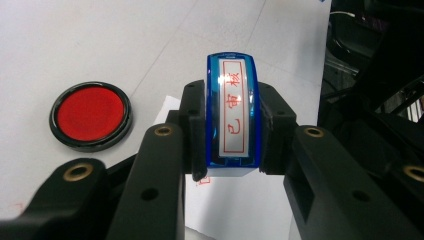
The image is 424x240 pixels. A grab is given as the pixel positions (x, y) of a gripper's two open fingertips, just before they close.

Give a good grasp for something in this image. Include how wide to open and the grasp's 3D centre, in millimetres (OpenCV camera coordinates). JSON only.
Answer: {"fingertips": [[42, 142], [138, 96]], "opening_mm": 90, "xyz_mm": [-109, -2, 202]}

